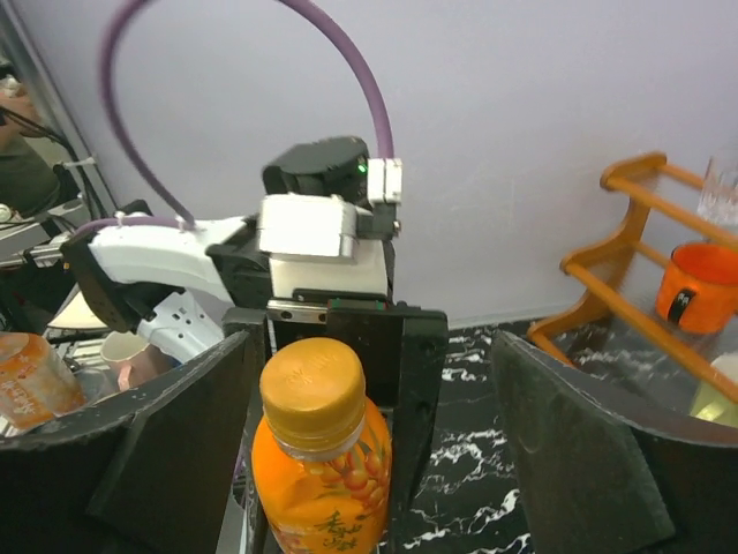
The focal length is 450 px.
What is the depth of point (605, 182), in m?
0.616
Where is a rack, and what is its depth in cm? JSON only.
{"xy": [626, 178], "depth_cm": 61.9}
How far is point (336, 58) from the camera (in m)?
0.593
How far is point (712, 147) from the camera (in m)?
0.716
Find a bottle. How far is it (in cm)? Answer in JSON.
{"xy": [321, 455], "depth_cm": 17.1}
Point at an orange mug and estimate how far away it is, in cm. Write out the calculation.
Position in the image: (698, 291)
Endpoints: (697, 242), (697, 332)
Size in the image = 332 - 242 = 90 px
Actual size ~ 11.3 cm
Distance = focal length * actual size / size in the image = 450 * 11.3 / 90 = 56.5 cm
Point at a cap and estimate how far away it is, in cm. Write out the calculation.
Position in the image: (314, 387)
Endpoints: (304, 339), (323, 450)
Size in the image = sqrt((323 - 304)**2 + (450 - 339)**2) = 113 px
Actual size ~ 4.2 cm
Distance = focal length * actual size / size in the image = 450 * 4.2 / 113 = 16.7 cm
